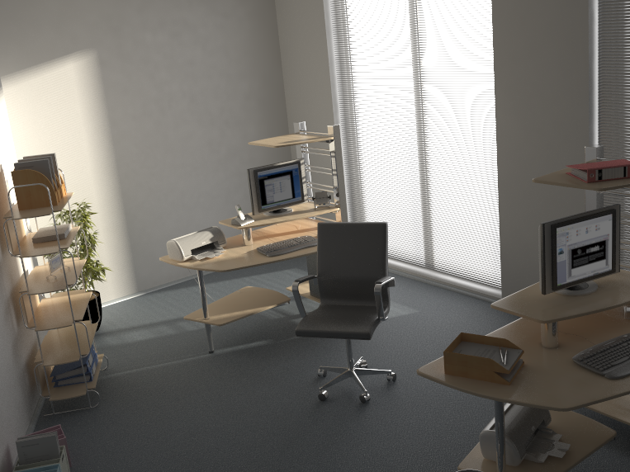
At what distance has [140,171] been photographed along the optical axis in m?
6.89

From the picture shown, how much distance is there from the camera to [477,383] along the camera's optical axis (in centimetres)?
332

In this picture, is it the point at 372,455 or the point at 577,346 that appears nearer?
the point at 577,346

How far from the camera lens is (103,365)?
5630 mm

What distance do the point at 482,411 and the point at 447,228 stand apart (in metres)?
2.23

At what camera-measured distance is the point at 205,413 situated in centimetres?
479

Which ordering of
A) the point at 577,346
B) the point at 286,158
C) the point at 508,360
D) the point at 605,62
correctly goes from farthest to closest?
the point at 286,158, the point at 605,62, the point at 577,346, the point at 508,360

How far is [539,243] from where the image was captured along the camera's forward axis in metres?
3.66

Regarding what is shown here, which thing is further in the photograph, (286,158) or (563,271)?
(286,158)

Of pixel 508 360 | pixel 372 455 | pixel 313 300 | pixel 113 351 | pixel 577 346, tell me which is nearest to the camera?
pixel 508 360

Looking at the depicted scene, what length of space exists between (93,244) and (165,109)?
4.93ft

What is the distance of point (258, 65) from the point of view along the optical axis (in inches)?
294

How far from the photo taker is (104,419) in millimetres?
4836

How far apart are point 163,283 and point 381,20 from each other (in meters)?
3.27

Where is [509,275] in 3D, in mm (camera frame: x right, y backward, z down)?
(1553, -5856, 313)

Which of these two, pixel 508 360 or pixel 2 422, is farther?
pixel 2 422

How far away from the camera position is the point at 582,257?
3.74 m

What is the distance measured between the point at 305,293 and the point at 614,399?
2.80 metres

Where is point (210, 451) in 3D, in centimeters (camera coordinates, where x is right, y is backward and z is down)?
(-61, -434, 126)

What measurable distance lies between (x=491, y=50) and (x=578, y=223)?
7.94 feet

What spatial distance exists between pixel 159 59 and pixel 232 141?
3.63ft

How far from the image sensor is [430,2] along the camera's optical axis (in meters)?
6.03

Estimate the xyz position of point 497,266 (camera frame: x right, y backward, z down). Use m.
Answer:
(1.50, -6.03, 0.25)
